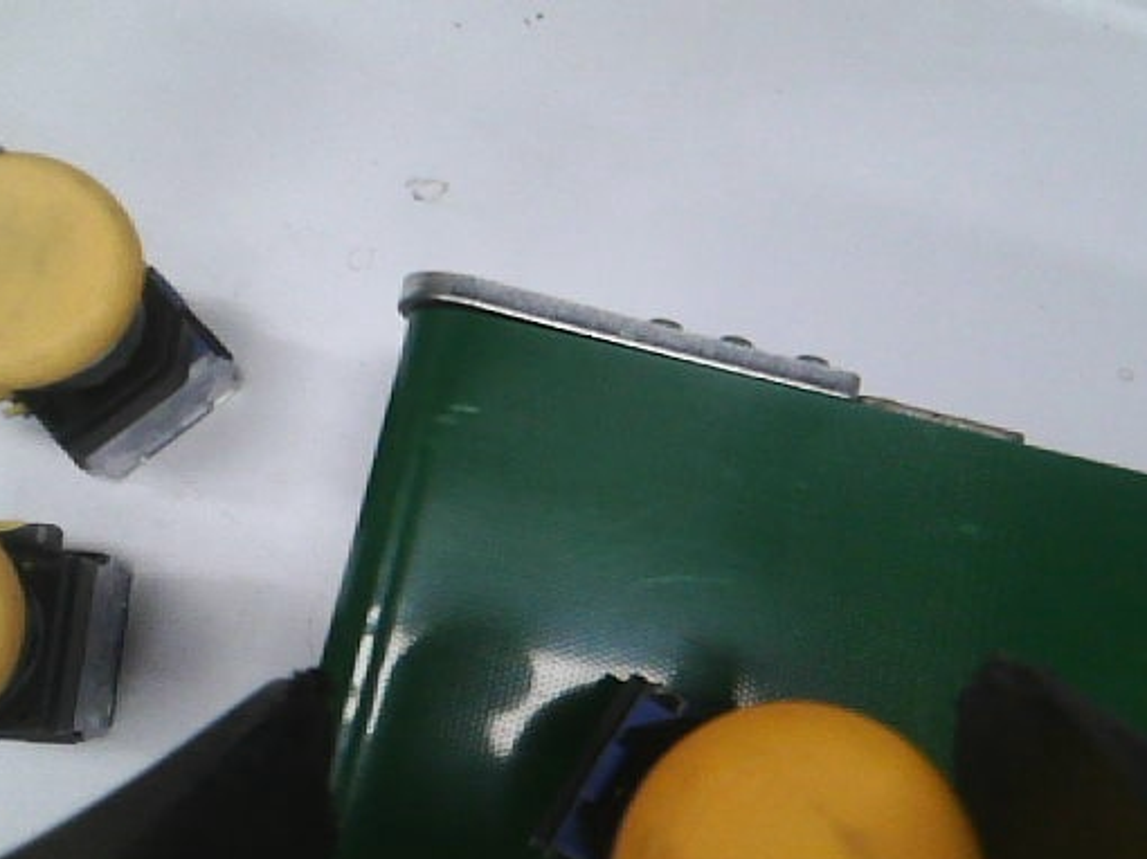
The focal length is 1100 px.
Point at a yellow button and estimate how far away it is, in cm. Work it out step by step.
Location: (34, 252)
Edges: (37, 156), (37, 385)
Size in the image = 385 - 156 = 229 px
Real size ~ 3.6 cm
Depth = focal length * real size / size in the image = 1100 * 3.6 / 229 = 17.3 cm
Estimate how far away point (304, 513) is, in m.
0.245
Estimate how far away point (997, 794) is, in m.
0.113
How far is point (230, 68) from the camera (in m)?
0.259
